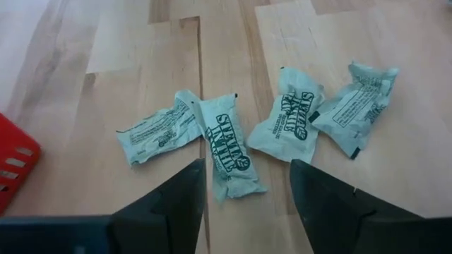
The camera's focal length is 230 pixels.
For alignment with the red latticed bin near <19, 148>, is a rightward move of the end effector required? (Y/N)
N.
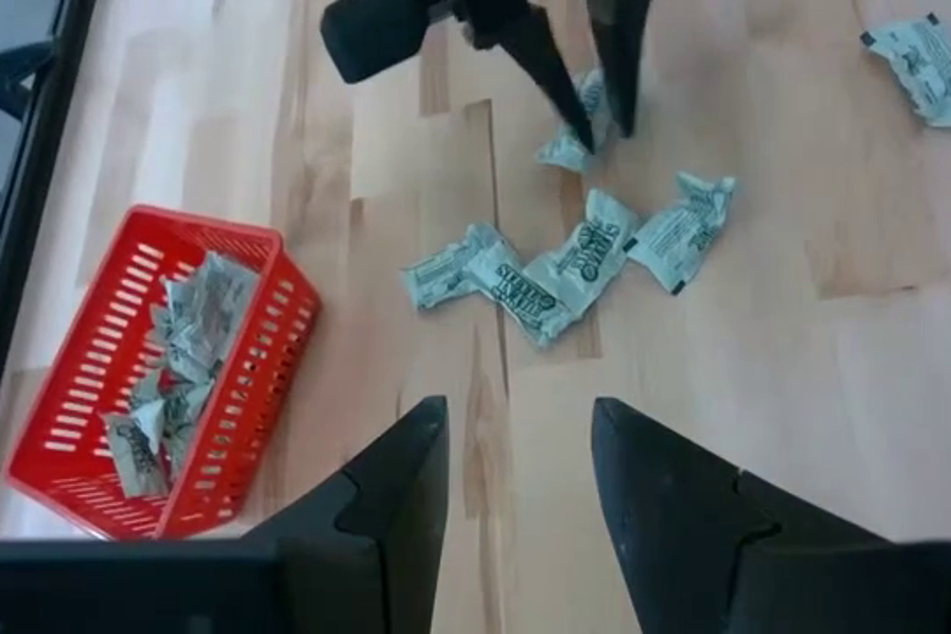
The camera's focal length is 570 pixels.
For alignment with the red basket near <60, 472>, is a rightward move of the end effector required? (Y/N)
N.
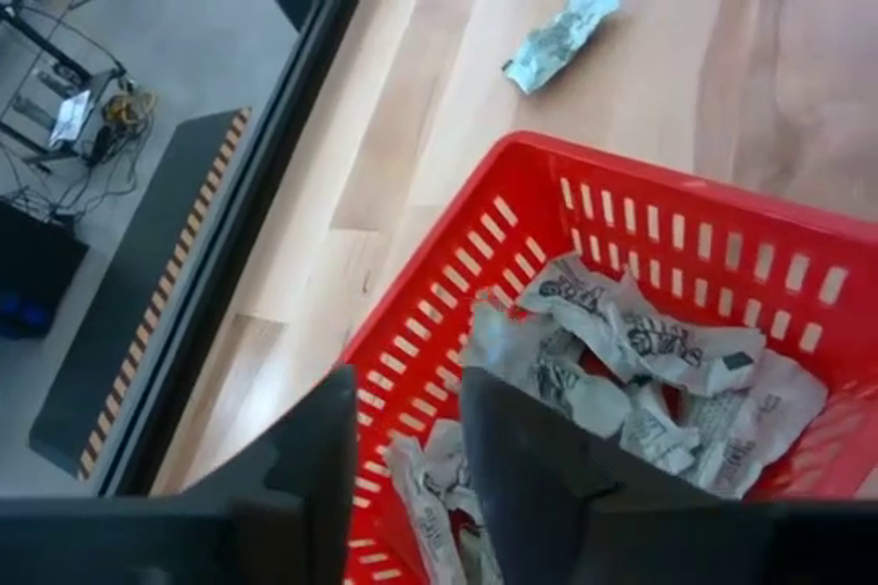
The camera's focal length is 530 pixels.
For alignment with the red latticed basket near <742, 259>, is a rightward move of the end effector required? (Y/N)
Y.
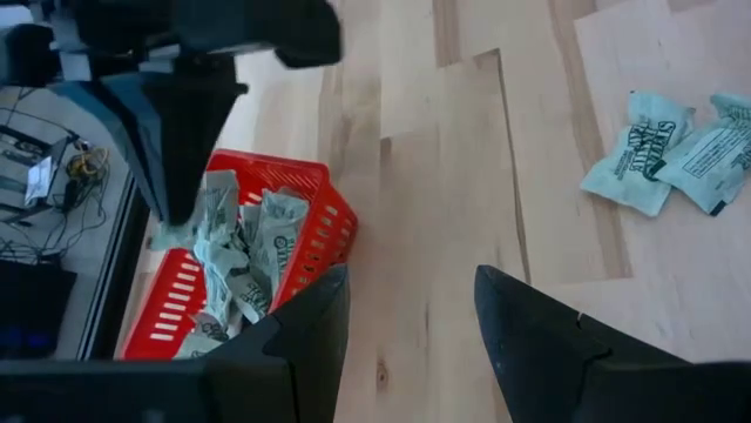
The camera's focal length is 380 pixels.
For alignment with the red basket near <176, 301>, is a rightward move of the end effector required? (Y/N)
N.
